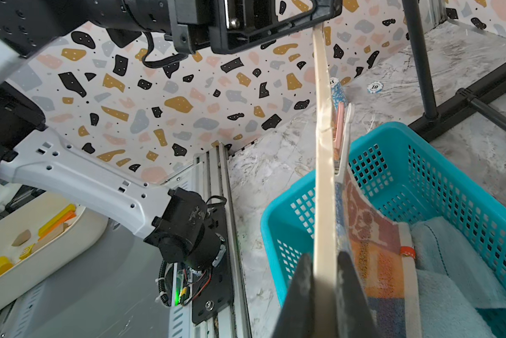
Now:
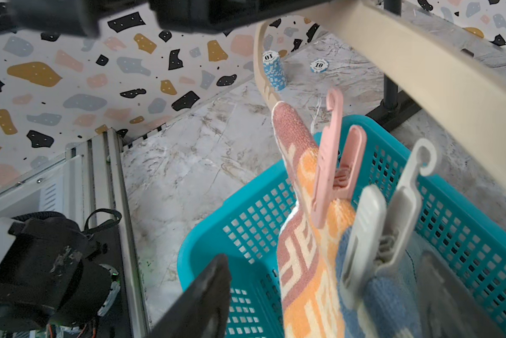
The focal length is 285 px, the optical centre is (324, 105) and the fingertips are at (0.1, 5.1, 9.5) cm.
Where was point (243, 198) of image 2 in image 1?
[304, 182]
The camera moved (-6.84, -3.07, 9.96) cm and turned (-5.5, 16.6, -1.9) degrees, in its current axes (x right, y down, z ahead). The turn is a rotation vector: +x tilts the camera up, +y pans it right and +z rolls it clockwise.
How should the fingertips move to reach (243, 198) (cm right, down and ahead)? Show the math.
Same point in image 1: (304, 182)
Lens distortion: small
Without the rotation = (304, 182) rotated by (5.5, -16.6, 1.9) degrees = (216, 155)
Shift in y = 155 - 198 = -43 px
Pixels from centre = 155 - 105 = 50 px
Depth = (focal length · move down - pixels from centre · move ahead) / shift = (285 · (-3.07) - 50 · 9.96) / (-43) = (-874.95 - 498) / (-43) = -1372.95 / (-43) = 31.9 cm
Right of the camera ≈ -9.1 cm
Down from the camera ≈ 9.7 cm
Offset = (right, down, depth) - fingertips = (-9.1, 9.7, 31.9) - (0.1, 5.1, 9.5) = (-9.2, 4.6, 22.4) cm
Between the fingers? no
